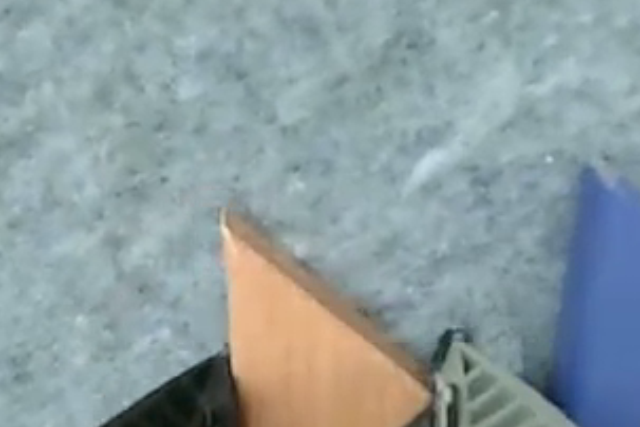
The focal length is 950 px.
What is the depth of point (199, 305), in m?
0.118
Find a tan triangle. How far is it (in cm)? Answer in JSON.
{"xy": [300, 368], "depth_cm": 11.3}
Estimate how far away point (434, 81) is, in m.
0.106
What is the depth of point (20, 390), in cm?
12.3
